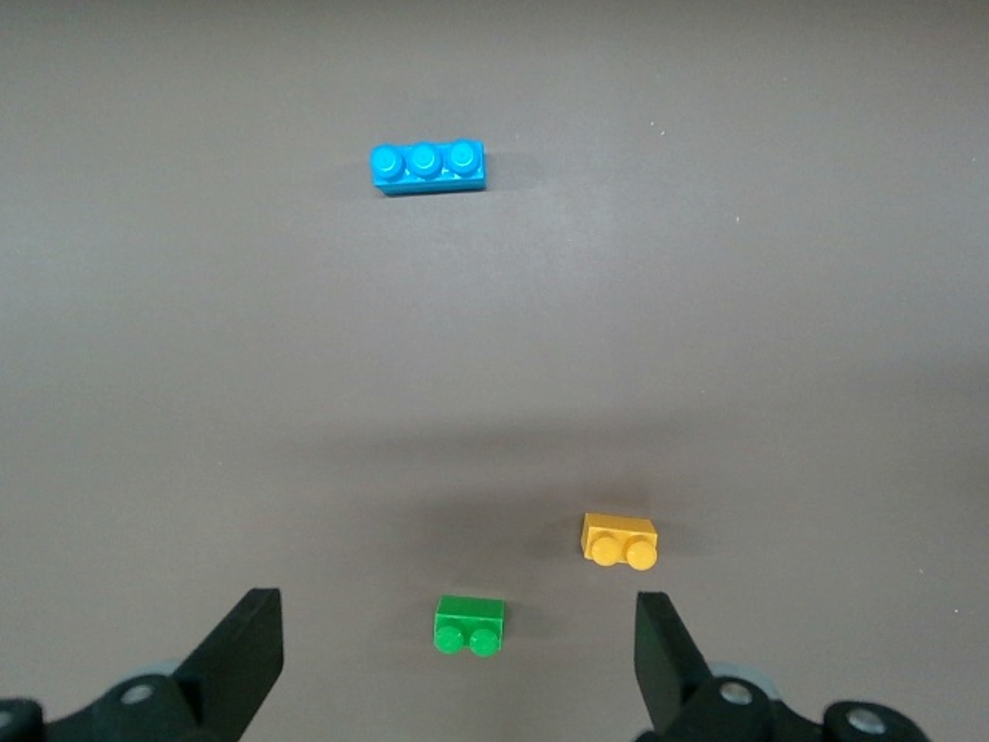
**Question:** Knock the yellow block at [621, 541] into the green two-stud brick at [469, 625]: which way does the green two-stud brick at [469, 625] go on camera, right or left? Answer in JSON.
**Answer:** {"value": "left"}

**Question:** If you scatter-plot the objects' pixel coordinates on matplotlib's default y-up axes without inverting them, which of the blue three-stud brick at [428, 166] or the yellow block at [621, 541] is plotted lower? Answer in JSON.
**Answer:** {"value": "the blue three-stud brick"}

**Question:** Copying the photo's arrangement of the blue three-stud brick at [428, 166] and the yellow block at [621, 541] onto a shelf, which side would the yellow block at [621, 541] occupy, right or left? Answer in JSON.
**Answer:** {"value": "right"}

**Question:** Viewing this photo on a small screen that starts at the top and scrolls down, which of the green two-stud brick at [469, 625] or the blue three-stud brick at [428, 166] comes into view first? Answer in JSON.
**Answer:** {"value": "the blue three-stud brick"}

